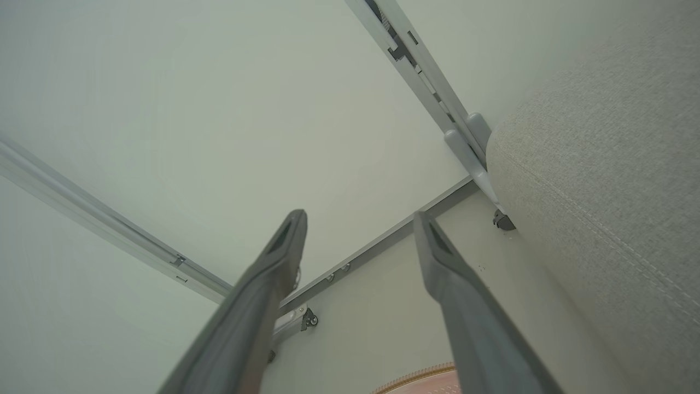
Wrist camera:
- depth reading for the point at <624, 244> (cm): 20.6
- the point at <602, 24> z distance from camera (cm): 58.5
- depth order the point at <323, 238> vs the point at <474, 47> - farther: point at <323, 238>
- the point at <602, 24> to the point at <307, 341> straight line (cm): 122.9
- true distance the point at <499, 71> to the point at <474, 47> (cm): 8.8
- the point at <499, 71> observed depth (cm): 64.9
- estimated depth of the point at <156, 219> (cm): 89.0
